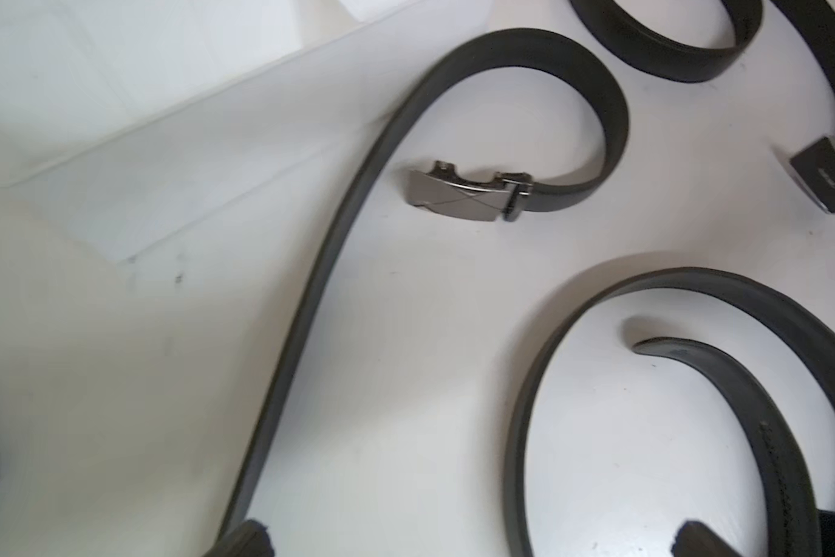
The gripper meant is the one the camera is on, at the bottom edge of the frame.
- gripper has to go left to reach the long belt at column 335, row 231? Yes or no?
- Yes.
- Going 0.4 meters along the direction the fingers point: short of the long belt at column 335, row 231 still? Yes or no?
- No.
